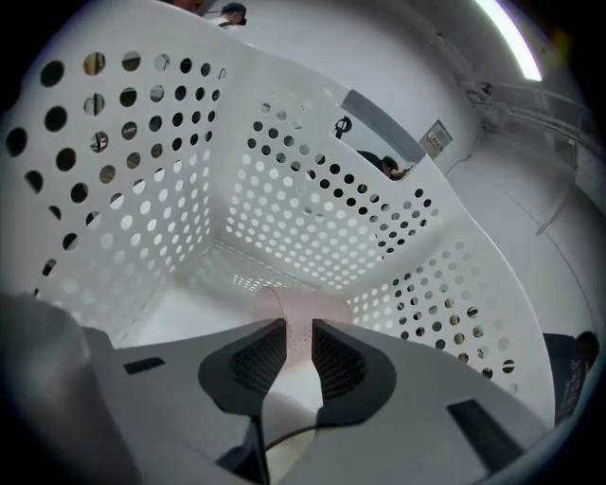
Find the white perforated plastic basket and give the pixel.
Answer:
[283, 198]

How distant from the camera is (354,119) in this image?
175.8 cm

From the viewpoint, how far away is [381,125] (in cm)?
170.2

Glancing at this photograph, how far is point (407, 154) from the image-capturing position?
1.933 m

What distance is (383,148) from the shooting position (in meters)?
1.983

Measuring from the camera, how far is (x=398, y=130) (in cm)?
165.4
